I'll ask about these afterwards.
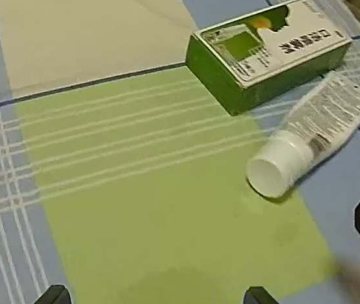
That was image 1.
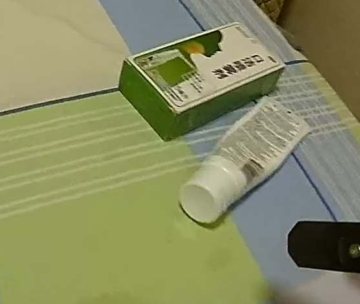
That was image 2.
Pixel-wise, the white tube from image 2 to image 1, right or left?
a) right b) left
a) right

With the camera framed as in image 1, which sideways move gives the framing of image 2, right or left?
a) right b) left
a) right

